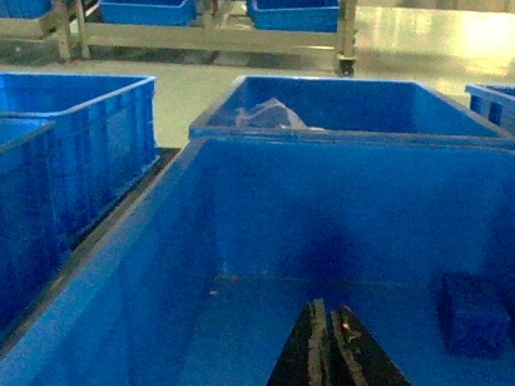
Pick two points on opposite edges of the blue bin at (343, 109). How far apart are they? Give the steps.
Real size ≈ 34.3 cm
Edge pixels: (211, 106), (476, 114)
Apparent size = √((476 - 211)² + (114 - 106)²) = 265 px
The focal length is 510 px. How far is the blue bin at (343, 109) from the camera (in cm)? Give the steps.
Depth = focal length · real size / apparent size = 510 · 34.3 / 265 = 66.0 cm
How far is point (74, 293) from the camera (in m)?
0.223
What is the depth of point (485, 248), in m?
0.515
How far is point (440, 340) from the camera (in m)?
0.460
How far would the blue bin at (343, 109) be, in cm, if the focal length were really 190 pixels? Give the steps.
Depth = focal length · real size / apparent size = 190 · 34.3 / 265 = 24.6 cm
